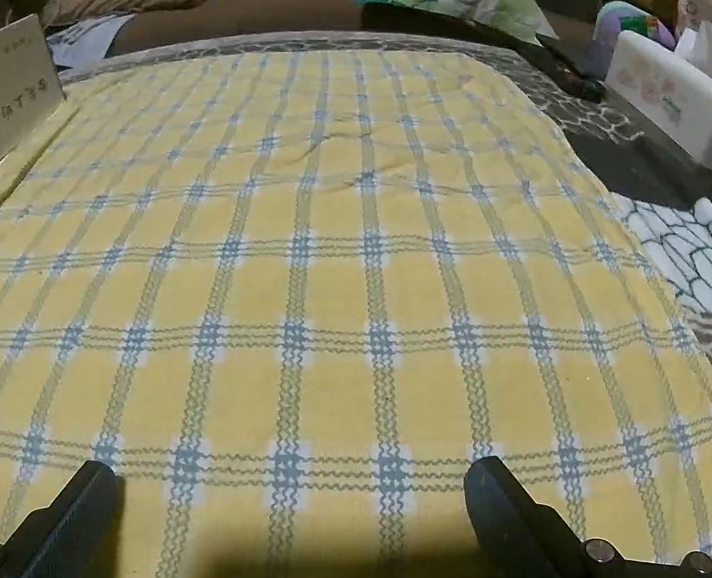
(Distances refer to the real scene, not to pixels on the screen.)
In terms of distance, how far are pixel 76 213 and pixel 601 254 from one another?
0.269 m

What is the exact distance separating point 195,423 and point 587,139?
1.099 ft

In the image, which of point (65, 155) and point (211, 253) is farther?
point (65, 155)

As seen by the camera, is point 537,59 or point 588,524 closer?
point 588,524

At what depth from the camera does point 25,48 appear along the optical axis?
0.253 meters

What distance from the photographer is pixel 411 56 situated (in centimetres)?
38.5

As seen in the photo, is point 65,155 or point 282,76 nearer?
point 65,155

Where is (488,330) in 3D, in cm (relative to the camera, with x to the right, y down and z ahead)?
(4.7, 1.4, 14.5)

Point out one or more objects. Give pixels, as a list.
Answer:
- white tissue box [677, 102]

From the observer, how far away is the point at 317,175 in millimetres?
209

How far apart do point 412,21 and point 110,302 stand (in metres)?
0.918

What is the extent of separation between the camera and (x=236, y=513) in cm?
9.7

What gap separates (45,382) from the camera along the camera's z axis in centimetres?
11.9

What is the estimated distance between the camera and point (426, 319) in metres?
0.148

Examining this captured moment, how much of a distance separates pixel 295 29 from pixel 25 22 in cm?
70.1

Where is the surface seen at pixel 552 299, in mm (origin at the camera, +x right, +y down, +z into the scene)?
(79, 2, 157)

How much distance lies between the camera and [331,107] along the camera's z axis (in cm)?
27.6

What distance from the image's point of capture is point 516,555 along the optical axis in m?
0.074
